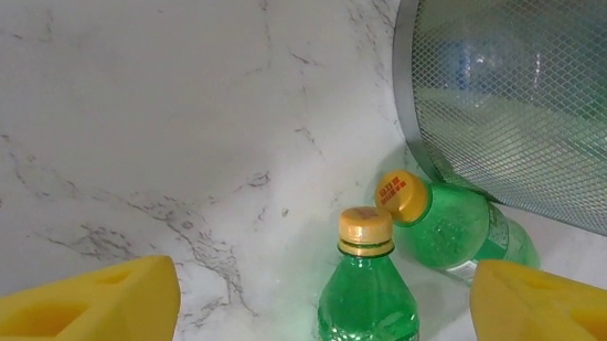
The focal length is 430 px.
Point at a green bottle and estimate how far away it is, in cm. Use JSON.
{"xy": [368, 310], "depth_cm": 23.7}
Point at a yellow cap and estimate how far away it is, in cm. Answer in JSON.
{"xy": [402, 194], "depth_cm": 25.1}
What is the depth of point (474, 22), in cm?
23.6
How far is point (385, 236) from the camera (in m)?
0.237
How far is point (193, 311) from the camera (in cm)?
22.0
